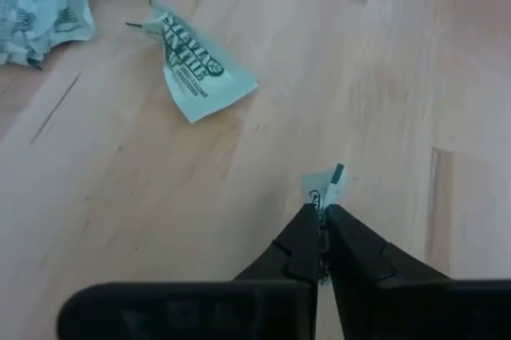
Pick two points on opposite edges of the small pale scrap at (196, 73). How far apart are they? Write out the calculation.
Physical size ≈ 5.2 cm
Edges: (147, 22), (228, 106)
Apparent size = √((228 − 147)² + (106 − 22)²) = 117 px
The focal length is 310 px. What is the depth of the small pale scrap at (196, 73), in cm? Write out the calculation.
Distance = focal length × physical size / apparent size = 310 × 5.2 / 117 = 13.8 cm
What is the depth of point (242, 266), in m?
0.12
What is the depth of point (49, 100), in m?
0.13
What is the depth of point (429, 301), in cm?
4.3
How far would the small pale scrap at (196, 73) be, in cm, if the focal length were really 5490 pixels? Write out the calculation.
Distance = focal length × physical size / apparent size = 5490 × 5.2 / 117 = 244.0 cm
